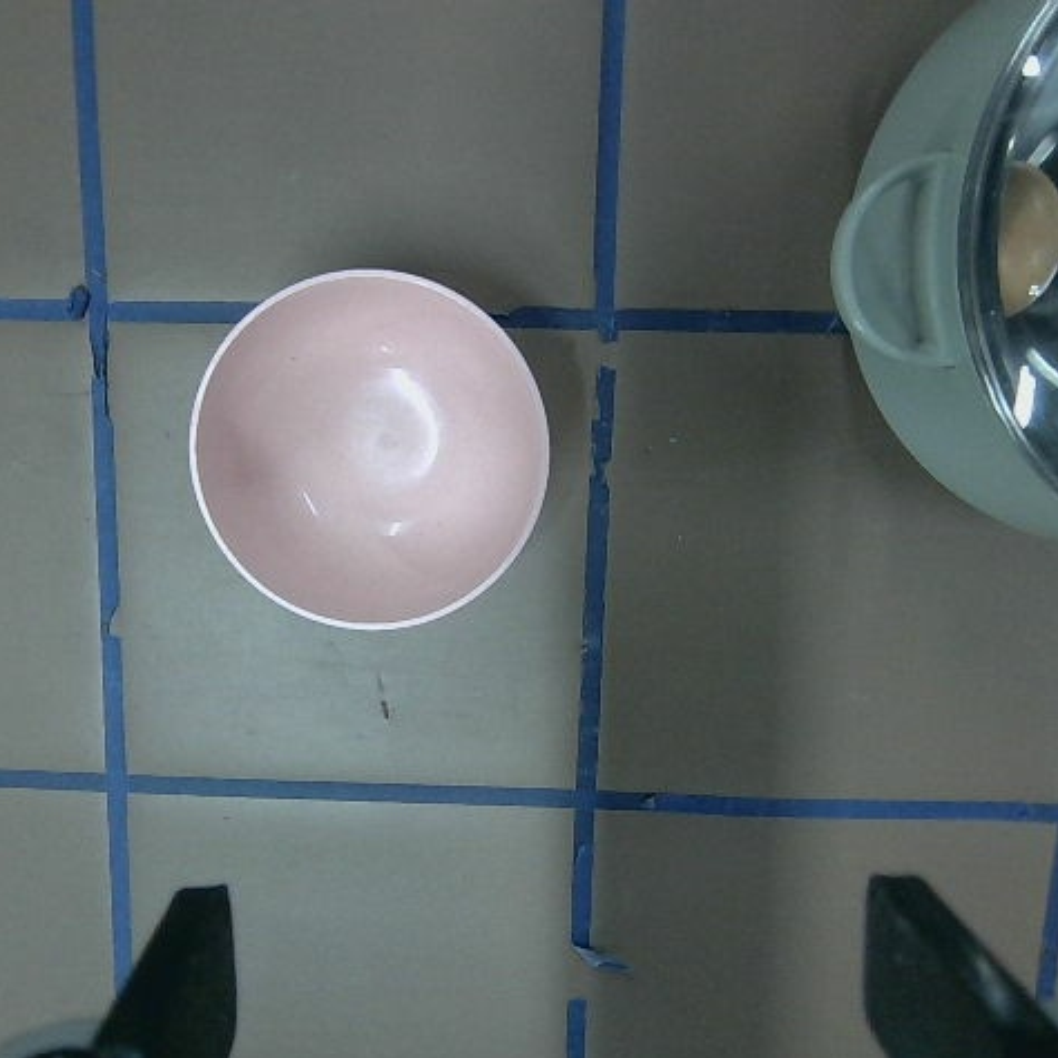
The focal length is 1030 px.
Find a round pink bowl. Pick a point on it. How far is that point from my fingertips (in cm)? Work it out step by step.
Where the fingertips would meet: at (541, 910), depth ≈ 16.0 cm
Round pink bowl: at (369, 440), depth ≈ 48.6 cm
Ahead = object depth − fingertip depth = 48.6 − 16.0 = 32.6 cm
Right of the fingertips ≈ -5.6 cm
Down from the fingertips ≈ -10.4 cm
Distance = √(ahead² + right² + down²) = √(32.6² + (-5.6)² + (-10.4)²) = 34.7 cm
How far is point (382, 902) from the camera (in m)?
0.537
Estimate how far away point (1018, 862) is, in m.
0.518
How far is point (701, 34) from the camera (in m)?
0.453
